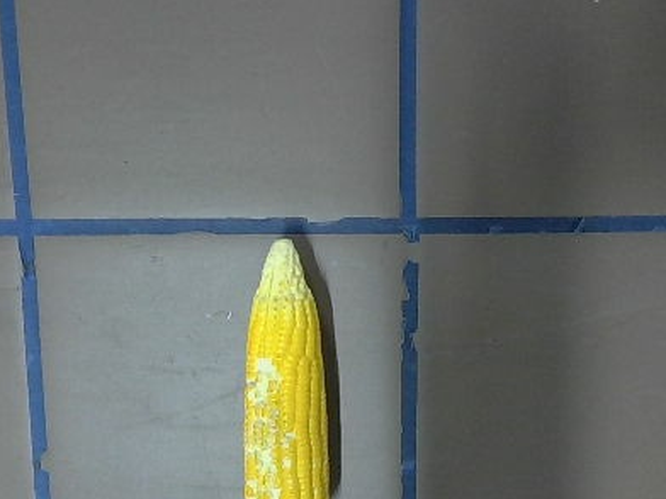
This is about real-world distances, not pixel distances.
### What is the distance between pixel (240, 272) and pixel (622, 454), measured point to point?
Approx. 26.8 centimeters

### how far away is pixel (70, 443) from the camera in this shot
Approx. 50.8 centimeters

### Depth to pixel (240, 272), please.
Approx. 49.0 centimeters

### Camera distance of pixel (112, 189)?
Approx. 48.7 centimeters

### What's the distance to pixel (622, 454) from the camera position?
Approx. 49.4 centimeters

